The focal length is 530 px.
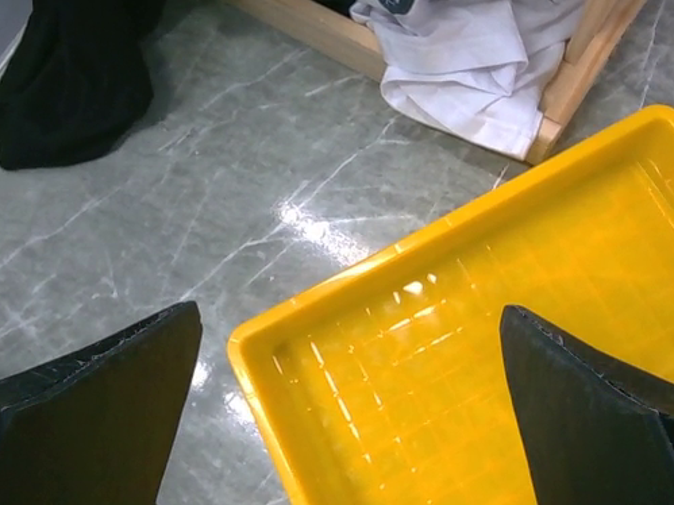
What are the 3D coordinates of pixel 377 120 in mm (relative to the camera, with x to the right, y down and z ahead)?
(37, -118, 476)

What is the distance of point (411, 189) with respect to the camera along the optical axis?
0.46 metres

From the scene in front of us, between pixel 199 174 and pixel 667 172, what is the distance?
396mm

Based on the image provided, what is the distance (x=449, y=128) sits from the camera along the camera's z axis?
0.42m

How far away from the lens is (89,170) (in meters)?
0.52

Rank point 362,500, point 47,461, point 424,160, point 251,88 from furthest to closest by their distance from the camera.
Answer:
1. point 251,88
2. point 424,160
3. point 362,500
4. point 47,461

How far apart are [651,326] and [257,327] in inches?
11.74

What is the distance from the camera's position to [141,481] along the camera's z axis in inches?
4.53

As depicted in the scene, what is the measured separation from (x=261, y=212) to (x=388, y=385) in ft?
0.61

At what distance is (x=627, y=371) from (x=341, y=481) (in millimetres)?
355

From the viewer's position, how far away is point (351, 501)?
0.40 m

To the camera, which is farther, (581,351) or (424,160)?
(424,160)

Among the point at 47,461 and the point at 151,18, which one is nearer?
the point at 47,461

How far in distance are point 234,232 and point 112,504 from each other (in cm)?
38.2

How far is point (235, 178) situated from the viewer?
0.49m

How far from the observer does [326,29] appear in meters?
0.45

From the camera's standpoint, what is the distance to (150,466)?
120 mm

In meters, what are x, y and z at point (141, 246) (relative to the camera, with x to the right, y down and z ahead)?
(-0.177, -0.006, 0.491)

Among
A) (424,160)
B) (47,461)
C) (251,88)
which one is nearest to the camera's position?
(47,461)

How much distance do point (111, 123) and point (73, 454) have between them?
48.1 centimetres

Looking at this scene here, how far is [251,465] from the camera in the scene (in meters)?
0.43

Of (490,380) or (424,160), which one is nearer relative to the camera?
(490,380)

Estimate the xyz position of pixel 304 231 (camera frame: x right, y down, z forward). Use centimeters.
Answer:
(-2.8, -1.8, 46.5)
